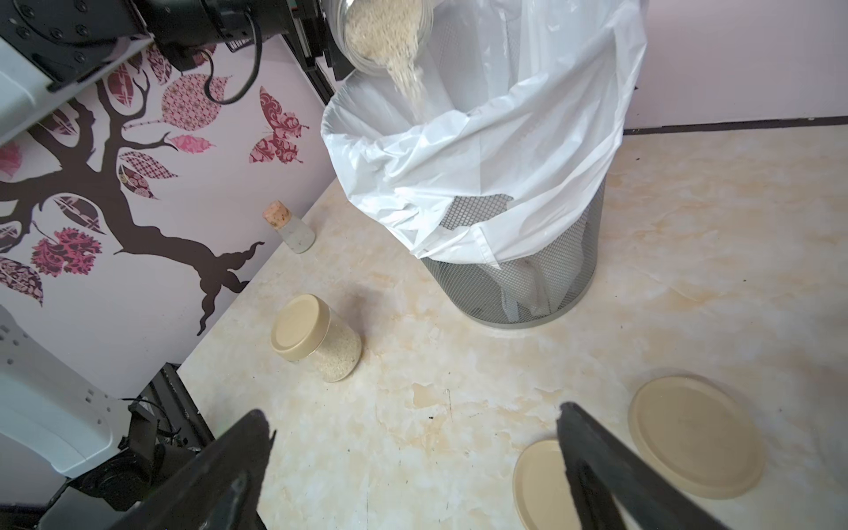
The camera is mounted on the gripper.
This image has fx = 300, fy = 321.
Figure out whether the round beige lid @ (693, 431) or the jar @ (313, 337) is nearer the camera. The round beige lid.
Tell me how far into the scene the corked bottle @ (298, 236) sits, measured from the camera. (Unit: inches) Roughly 26.8 inches.
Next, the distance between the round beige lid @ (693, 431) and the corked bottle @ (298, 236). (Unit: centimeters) Roughly 68.2 centimeters.
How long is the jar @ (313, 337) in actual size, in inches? Roughly 5.0 inches.
